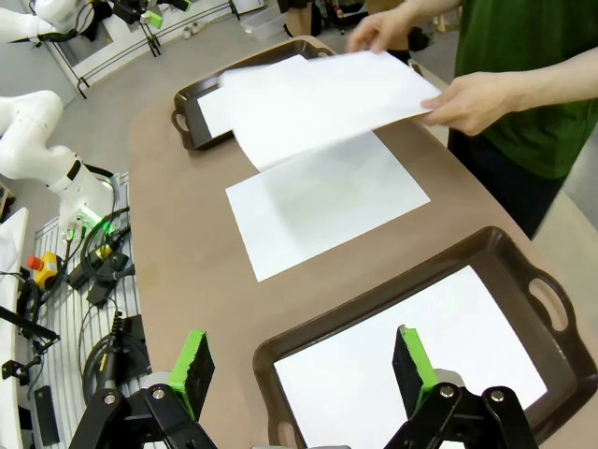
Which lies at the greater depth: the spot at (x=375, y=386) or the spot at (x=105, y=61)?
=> The spot at (x=105, y=61).
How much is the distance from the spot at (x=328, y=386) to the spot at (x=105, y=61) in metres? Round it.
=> 5.04 meters.
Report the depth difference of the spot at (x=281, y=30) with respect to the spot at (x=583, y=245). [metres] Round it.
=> 1.89 meters.
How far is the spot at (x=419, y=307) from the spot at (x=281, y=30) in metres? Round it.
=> 3.51 meters.
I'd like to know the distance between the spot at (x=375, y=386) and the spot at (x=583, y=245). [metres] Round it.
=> 1.50 meters.
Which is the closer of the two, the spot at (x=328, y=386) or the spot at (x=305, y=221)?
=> The spot at (x=328, y=386).
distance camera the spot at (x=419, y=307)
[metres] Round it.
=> 0.41 meters.
